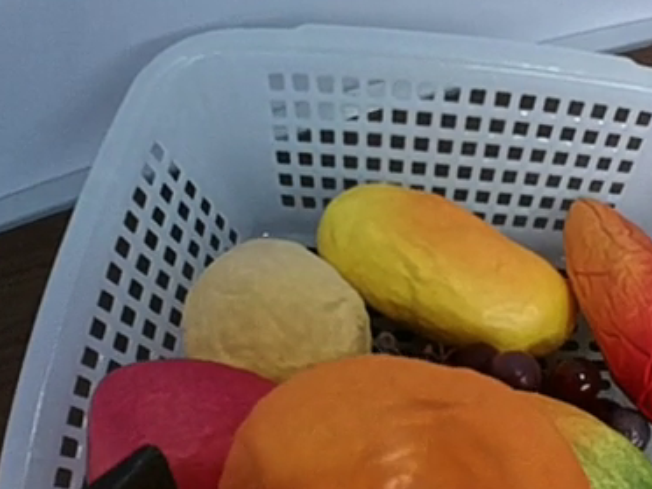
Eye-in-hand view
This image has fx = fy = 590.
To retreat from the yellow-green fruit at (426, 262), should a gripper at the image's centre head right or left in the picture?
left

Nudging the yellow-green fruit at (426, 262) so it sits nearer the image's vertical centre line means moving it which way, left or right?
left

